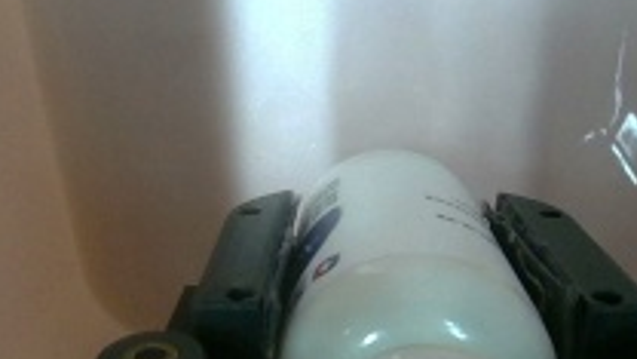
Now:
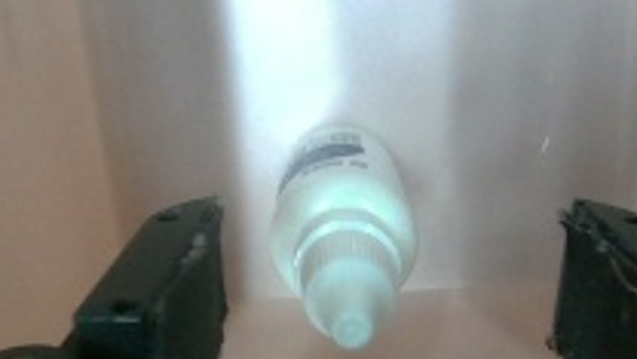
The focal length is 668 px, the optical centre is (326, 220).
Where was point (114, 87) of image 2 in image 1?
[73, 67]
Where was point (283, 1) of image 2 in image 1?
out of view
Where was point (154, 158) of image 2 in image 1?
[129, 161]
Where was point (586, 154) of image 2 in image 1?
out of view
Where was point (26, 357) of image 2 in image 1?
on the gripper
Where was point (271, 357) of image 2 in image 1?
out of view
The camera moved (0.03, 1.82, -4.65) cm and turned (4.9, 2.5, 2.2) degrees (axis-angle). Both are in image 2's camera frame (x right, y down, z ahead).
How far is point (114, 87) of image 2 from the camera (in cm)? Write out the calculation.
Same point in image 1: (73, 67)
Lens distortion: small
With the camera's turn undone = (73, 67) rotated by (-4.9, -2.5, -2.2) degrees = (39, 134)
Parallax in x = 39 - 114 = -75 px
Pixels from centre = 39 - 326 = -287 px
Depth = (focal length × move right - pixels from centre × move ahead) / parallax = (668 × 0.03 - (-287) × (-4.65)) / (-75) = (20.04 - 1334.55) / (-75) = -1314.51 / (-75) = 17.5 cm
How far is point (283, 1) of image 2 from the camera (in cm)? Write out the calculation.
Same point in image 1: out of view, so can't triangulate
Depth ≈ 16.5 cm
